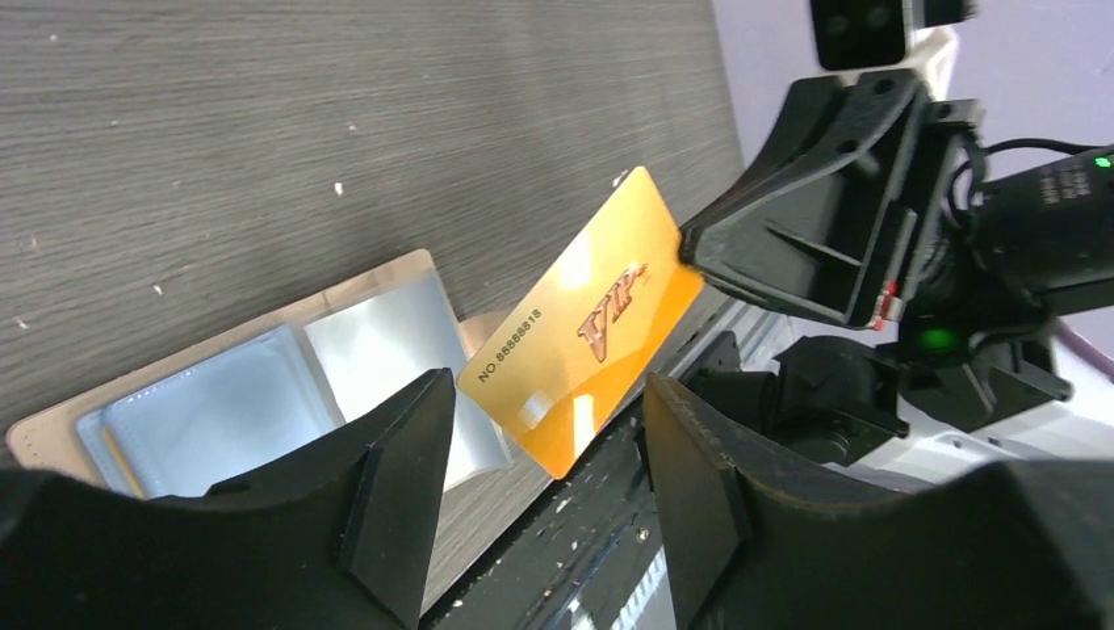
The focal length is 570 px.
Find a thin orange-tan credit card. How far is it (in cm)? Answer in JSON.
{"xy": [551, 374], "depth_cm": 16.5}
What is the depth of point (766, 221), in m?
0.201
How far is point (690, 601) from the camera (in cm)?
10.3
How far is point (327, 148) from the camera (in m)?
0.236
